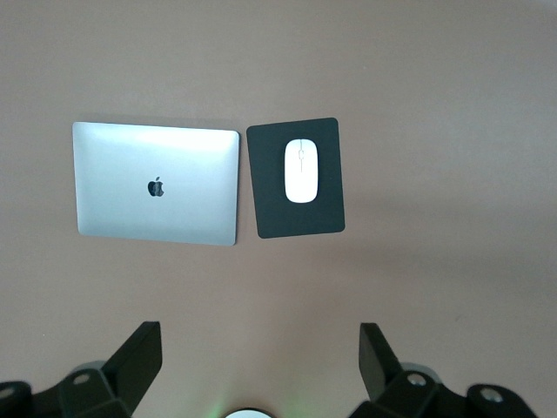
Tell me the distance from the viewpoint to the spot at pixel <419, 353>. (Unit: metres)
0.676 m
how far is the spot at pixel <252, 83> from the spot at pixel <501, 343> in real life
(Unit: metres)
0.695 m
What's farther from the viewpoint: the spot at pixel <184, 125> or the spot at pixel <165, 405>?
the spot at pixel <165, 405>
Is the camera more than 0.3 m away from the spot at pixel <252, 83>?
yes
